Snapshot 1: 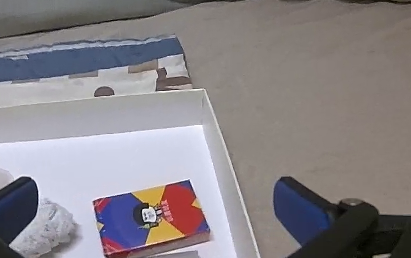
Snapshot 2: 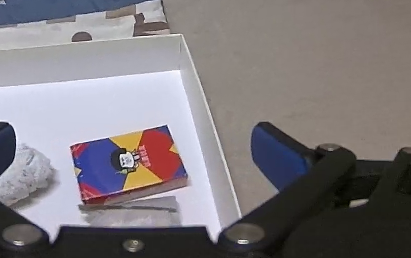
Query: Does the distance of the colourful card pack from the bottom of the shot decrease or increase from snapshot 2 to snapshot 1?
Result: Decrease
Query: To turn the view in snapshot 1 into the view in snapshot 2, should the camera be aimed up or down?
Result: Down
